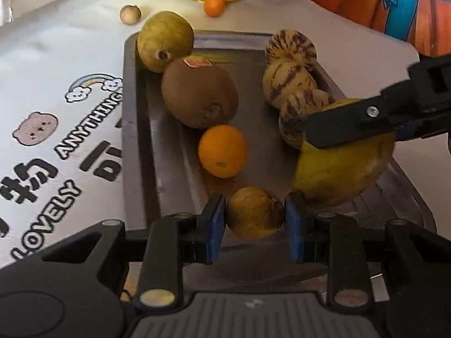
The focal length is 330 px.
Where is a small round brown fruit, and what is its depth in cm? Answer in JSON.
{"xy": [255, 212], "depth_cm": 13.9}
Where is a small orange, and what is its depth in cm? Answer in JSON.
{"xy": [223, 149], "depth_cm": 20.6}
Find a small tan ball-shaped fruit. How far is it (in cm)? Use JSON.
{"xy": [130, 14], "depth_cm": 36.5}
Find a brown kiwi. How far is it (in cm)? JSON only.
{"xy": [200, 98], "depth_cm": 22.6}
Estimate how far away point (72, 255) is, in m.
0.076
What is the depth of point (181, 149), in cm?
23.4
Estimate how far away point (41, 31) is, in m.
0.321
